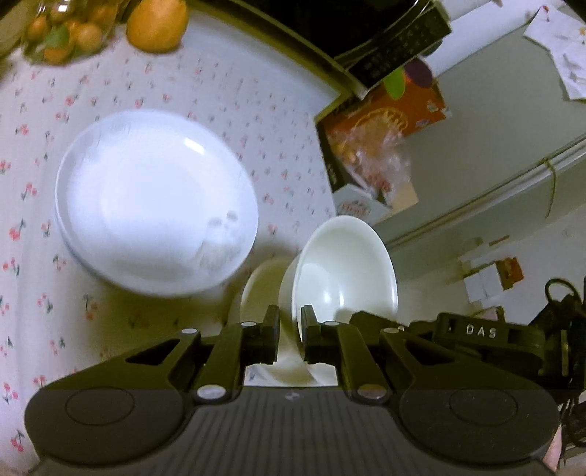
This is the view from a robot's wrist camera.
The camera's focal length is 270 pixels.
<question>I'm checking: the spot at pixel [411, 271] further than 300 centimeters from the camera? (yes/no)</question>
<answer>no</answer>
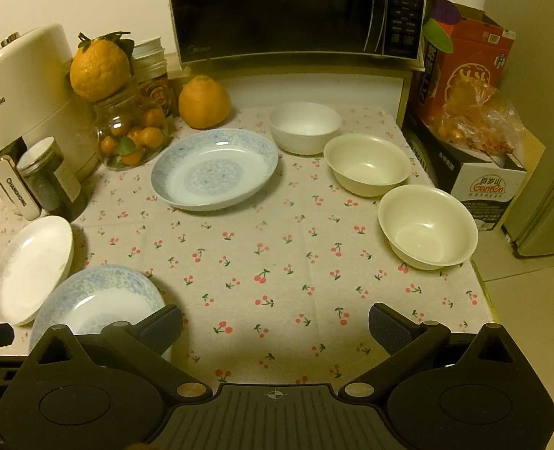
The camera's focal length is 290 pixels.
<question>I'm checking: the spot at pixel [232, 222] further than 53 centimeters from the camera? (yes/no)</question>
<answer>no</answer>
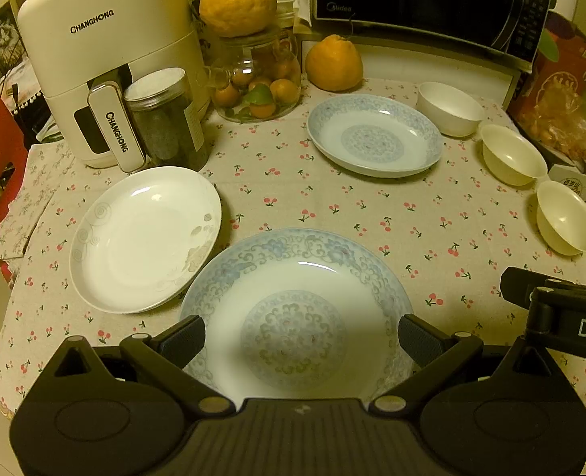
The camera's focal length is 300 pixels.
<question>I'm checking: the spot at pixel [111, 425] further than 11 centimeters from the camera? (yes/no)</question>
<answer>no</answer>
